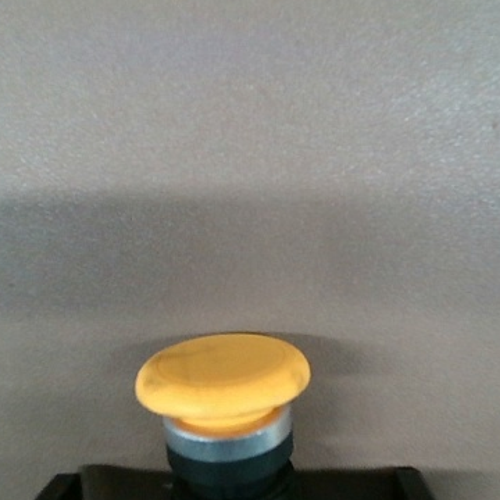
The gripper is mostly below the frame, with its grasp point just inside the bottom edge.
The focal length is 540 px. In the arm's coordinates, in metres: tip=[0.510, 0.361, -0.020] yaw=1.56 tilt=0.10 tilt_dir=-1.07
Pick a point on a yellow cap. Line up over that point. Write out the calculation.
Yellow cap: pixel (222, 377)
Where the gripper would land: (238, 482)
Gap right in the image ≈ 0.003 m
Gap up in the image ≈ 0.046 m
Image right, in the arm's axes = (cos(yaw), sin(yaw)) = (cos(1.56), sin(1.56)) = (0.011, 1.000)
Image up, in the arm's axes = (-sin(yaw), cos(yaw)) = (-1.000, 0.011)
Move = gap right × image right + gap up × image up = 0.003 × (0.011, 1.000) + 0.046 × (-1.000, 0.011) = (-0.046, 0.004) m
New position = tip + move = (0.510, 0.361) + (-0.046, 0.004) = (0.464, 0.365) m
Distance to move = √((-0.046)² + 0.004²) = 0.046 m
Already lined up (within 0.02 m)? 0.046 ≥ 0.02, so no
